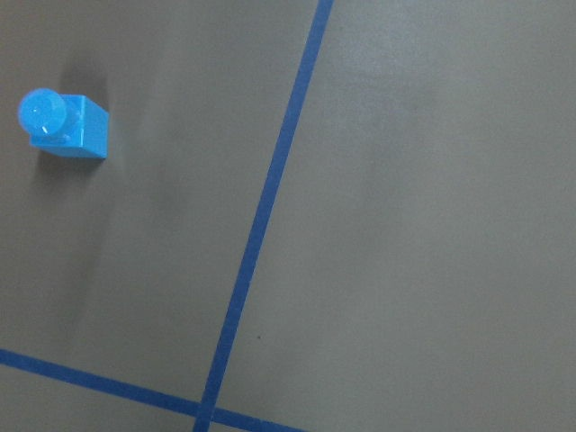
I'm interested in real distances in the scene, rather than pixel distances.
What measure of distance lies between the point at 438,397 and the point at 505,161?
0.171m

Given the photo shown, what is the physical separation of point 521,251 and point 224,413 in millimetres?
233

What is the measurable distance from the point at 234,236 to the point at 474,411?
0.672 feet

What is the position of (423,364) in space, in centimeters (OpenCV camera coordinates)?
(9.2, 10.3, 28.6)

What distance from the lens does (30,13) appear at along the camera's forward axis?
286 mm

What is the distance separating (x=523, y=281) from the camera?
29.1 cm

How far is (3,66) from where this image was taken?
0.284 meters

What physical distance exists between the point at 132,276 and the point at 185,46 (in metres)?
0.163

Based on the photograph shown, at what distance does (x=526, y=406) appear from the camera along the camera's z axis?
0.288 meters

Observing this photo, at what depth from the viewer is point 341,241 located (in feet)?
0.943

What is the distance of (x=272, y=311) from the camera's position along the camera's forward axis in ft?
0.930

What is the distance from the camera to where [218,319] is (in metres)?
0.282

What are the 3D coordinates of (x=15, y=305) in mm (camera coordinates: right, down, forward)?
(-183, 61, 277)

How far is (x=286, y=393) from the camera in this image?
28.2cm

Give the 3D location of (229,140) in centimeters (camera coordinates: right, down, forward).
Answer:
(-4.1, -5.1, 28.7)

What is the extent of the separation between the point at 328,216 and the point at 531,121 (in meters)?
0.161

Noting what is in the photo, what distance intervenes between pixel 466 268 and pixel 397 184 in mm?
76

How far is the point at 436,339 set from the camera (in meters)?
0.287
